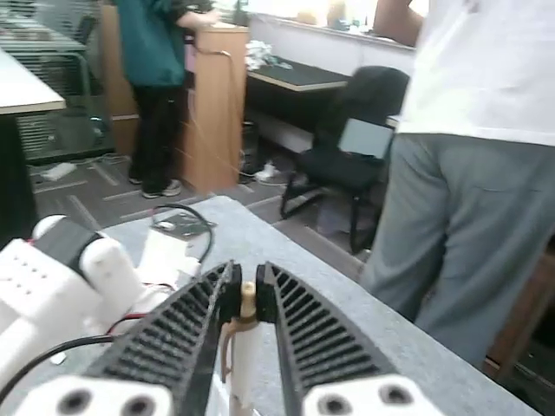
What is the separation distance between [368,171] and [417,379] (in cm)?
140.3

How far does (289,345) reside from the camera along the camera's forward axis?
93 millimetres

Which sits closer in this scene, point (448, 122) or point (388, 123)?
point (448, 122)

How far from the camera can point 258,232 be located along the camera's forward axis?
756 millimetres

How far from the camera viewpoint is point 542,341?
57.33 inches

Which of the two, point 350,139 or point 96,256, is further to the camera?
point 350,139

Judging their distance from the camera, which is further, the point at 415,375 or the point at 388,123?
the point at 388,123

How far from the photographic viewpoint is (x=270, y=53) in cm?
275.8

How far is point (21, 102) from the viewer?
1.178 m

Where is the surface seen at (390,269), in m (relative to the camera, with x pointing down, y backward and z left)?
(0.166, -0.996, -0.297)

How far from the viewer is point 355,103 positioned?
1.945m

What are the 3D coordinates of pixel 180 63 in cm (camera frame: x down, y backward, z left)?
(-69.7, -196.5, 46.0)

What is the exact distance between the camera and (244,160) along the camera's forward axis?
2.485 metres

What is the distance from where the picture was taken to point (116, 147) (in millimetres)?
2575

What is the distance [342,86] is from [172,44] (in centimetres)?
92.6

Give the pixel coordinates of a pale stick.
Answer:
(244, 347)

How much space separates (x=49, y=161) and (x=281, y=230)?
1516 mm

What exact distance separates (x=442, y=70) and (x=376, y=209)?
1.351 meters
